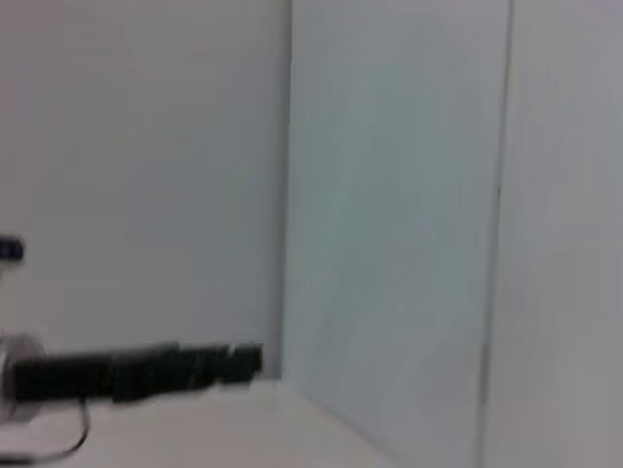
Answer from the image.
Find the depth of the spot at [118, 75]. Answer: 711 millimeters
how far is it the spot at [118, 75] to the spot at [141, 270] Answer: 242 millimeters
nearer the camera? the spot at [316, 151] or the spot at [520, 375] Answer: the spot at [520, 375]
